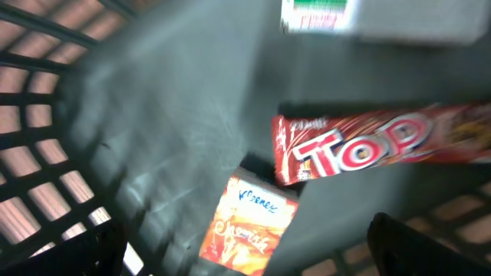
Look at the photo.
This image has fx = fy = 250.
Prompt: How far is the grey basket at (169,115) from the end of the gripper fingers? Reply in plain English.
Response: 132 mm from the fingertips.

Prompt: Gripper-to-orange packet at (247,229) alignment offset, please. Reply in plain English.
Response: Correction is 1 mm right and 67 mm down.

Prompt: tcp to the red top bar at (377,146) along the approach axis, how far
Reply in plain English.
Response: Approx. 78 mm.

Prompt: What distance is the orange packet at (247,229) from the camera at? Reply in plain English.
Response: The camera is 181 mm from the orange packet at (247,229).

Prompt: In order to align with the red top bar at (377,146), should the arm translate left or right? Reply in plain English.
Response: Right.

